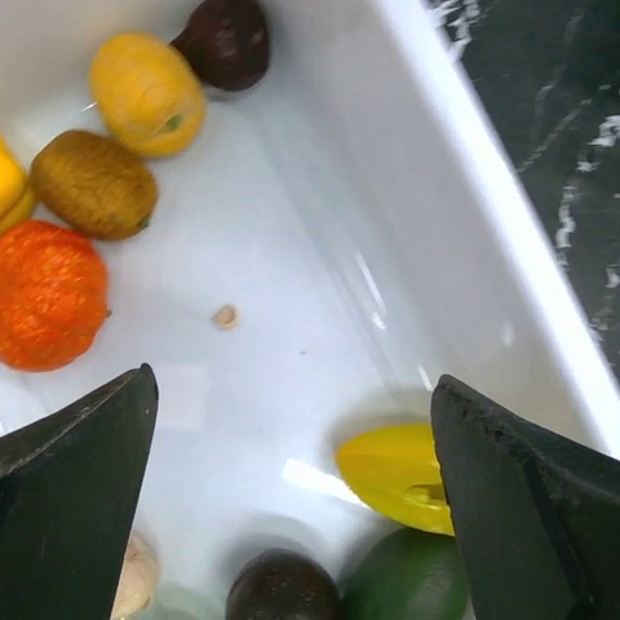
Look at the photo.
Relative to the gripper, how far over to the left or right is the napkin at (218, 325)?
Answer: No napkin visible
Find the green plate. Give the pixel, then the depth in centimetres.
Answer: Can't see any green plate
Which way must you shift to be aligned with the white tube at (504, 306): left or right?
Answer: Not in view
What depth would a depth sensor at the camera report for the white tub at (485, 234)?
Answer: About 20.0 cm
